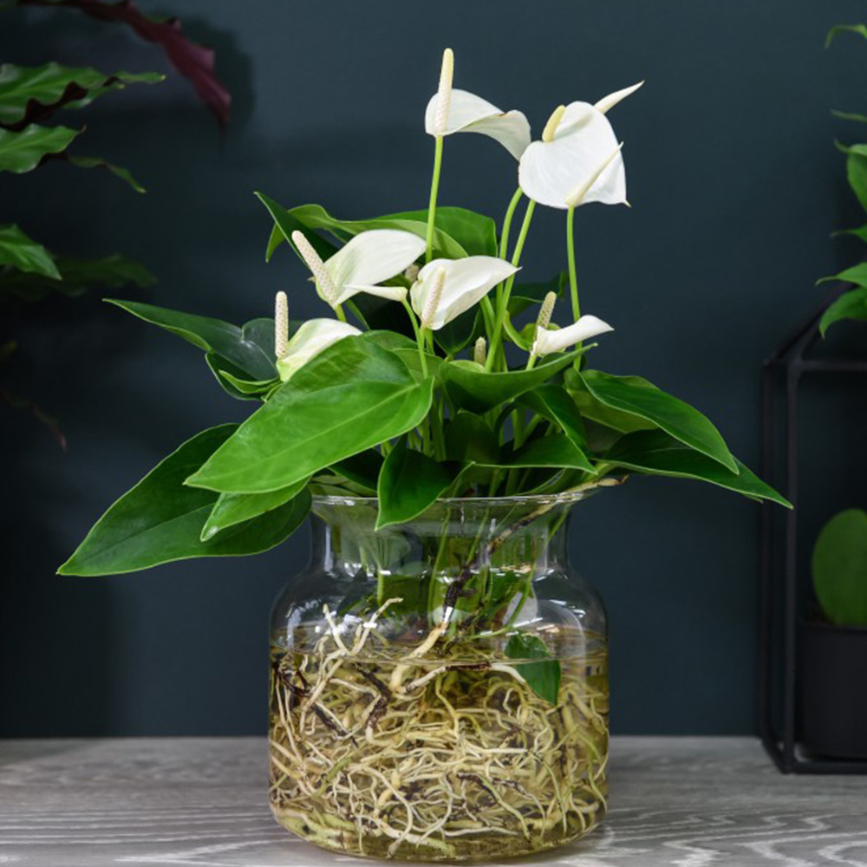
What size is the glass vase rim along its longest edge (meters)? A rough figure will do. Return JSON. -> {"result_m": 0.15}
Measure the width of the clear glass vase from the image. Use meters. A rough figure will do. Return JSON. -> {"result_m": 0.17}
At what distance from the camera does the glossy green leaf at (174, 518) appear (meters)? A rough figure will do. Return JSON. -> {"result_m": 0.89}
